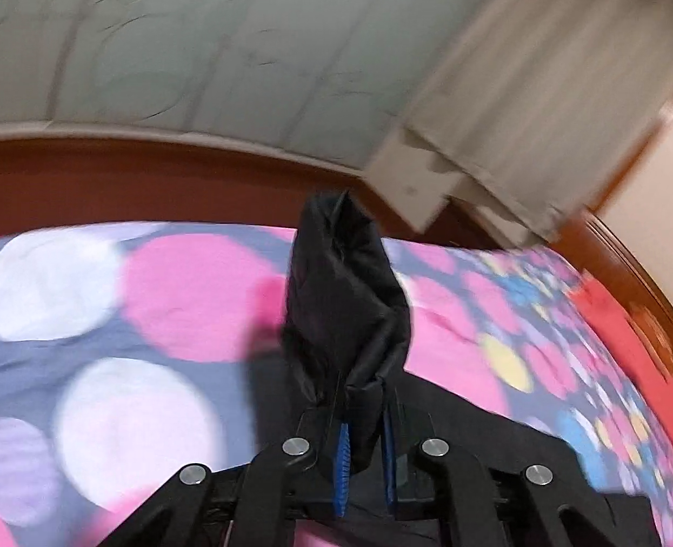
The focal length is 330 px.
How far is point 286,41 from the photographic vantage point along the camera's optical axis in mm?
1404

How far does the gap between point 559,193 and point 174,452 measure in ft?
6.322

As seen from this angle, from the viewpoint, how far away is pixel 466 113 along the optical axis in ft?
5.871

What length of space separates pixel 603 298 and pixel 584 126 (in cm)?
95.1

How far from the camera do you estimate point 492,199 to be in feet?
5.903

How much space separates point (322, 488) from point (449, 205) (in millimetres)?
1744

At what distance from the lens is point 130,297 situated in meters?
0.206

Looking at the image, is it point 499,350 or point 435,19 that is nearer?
point 499,350

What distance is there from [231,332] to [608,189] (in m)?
1.968

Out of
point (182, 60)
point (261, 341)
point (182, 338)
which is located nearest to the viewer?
point (182, 338)

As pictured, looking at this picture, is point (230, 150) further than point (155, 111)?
Yes

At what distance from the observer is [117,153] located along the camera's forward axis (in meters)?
1.363

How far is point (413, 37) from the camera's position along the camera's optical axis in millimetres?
1682

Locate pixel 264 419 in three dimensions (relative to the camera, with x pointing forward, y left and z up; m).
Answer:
(0.193, 0.047, -0.090)

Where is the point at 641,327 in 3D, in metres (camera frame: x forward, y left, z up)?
(0.953, -1.284, -0.198)

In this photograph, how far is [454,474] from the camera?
59mm

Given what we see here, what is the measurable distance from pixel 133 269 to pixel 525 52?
88.05 inches

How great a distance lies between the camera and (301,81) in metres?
1.631

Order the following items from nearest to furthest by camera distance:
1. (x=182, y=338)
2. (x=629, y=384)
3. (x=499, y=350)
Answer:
(x=182, y=338) < (x=499, y=350) < (x=629, y=384)

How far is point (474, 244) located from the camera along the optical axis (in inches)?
61.39

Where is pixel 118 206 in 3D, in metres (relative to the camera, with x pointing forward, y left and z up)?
(1.126, 0.888, 0.289)

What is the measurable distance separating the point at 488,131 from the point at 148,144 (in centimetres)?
187.9

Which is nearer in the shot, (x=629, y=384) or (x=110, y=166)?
(x=629, y=384)
